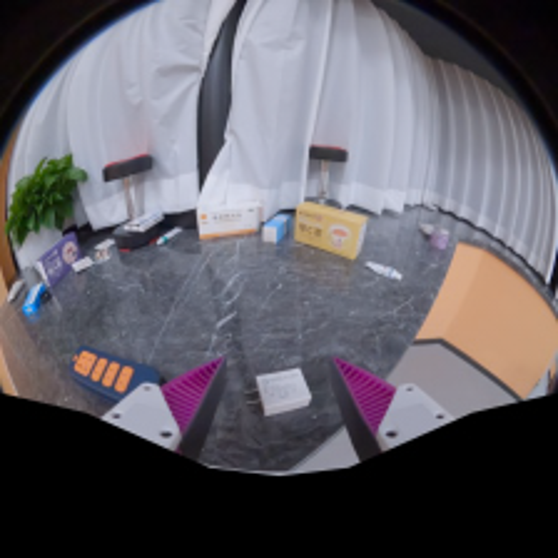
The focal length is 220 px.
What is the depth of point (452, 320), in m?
1.18
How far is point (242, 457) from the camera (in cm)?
16.3
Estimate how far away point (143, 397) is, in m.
0.08
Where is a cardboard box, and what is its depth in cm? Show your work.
Position in the image: (330, 230)
Endpoints: (324, 249), (334, 210)
Apparent size = √((334 − 324)² + (249 − 210)²) = 40 px
Real size ≈ 10.0 cm
Distance from the camera = focal length × real size ÷ apparent size = 220 × 10.0 ÷ 40 = 55.0 cm
